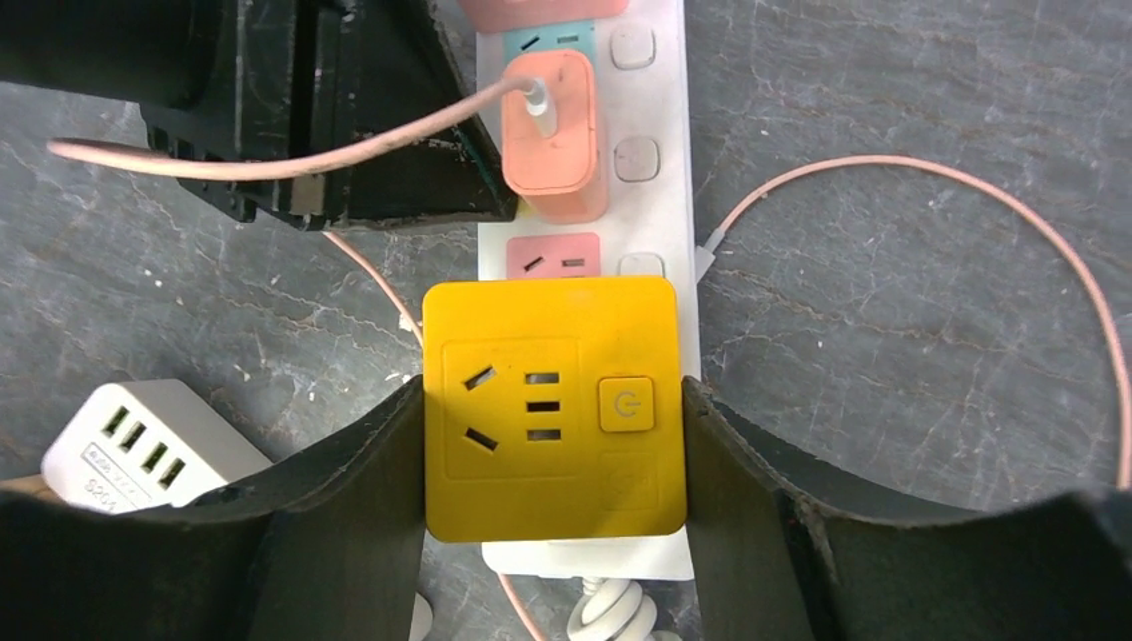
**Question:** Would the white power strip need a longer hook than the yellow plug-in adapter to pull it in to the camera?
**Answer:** Yes

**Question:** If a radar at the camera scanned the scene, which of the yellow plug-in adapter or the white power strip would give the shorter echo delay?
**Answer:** The yellow plug-in adapter

